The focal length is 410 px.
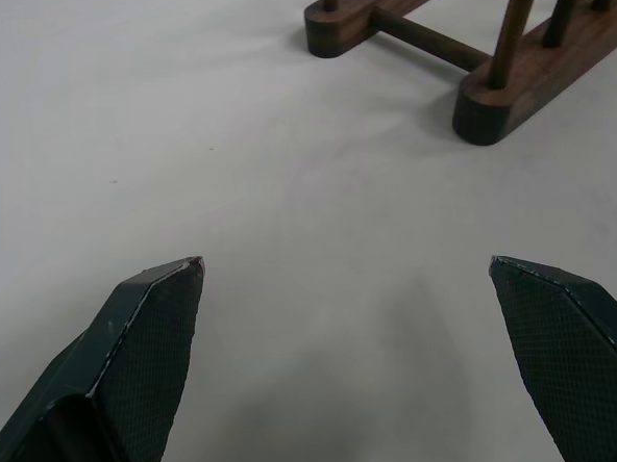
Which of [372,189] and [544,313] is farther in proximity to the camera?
[372,189]

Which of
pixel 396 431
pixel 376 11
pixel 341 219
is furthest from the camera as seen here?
pixel 376 11

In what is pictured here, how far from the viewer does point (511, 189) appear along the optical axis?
6.04 inches

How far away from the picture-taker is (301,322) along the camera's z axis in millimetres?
128

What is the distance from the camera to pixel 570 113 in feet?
0.577

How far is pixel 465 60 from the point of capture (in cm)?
19.3

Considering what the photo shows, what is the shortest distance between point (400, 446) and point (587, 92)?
0.577ft

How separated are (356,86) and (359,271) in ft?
0.340

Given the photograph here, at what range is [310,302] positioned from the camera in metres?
0.132

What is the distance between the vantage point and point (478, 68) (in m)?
0.174

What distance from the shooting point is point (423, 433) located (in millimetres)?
104

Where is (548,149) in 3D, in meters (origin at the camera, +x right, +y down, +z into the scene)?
(0.097, -0.033, 0.165)

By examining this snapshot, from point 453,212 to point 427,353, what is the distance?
0.055 meters

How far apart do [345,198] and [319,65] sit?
92 millimetres

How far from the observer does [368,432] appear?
107 millimetres

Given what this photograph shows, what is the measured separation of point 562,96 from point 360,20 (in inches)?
4.23

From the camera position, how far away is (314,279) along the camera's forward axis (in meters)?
0.137

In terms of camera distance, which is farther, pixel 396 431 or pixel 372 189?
pixel 372 189

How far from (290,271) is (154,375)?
73 mm

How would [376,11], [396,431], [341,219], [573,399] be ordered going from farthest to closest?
[376,11] → [341,219] → [396,431] → [573,399]

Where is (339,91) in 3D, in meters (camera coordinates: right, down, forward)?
(0.015, -0.067, 0.198)

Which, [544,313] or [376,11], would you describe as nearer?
[544,313]

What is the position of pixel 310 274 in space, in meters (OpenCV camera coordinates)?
(0.001, 0.015, 0.139)
